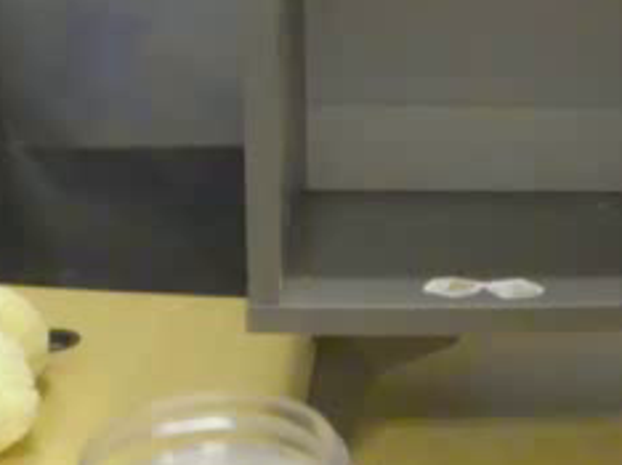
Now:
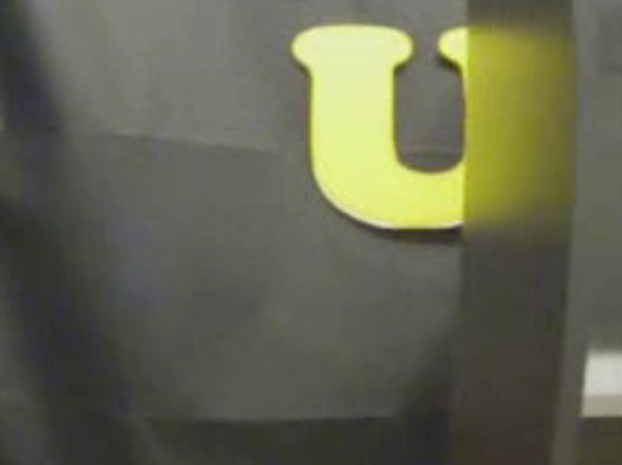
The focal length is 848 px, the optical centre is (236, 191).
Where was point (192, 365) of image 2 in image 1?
[75, 97]
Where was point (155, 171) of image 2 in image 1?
out of view
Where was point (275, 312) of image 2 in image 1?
[155, 36]
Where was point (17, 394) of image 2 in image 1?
out of view
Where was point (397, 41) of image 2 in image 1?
out of view
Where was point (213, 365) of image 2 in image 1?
[96, 95]
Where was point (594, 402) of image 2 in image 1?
out of view
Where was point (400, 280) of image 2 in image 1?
out of view
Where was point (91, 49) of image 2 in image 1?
out of view
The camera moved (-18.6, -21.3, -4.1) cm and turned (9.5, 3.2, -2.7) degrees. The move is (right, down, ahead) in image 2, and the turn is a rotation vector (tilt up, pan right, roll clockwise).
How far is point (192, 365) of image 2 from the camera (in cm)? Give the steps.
In image 1: (75, 97)
Lens distortion: too large to triangulate
Depth: about 100.7 cm
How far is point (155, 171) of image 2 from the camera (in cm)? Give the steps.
In image 1: out of view, so can't triangulate
Depth: about 103.8 cm
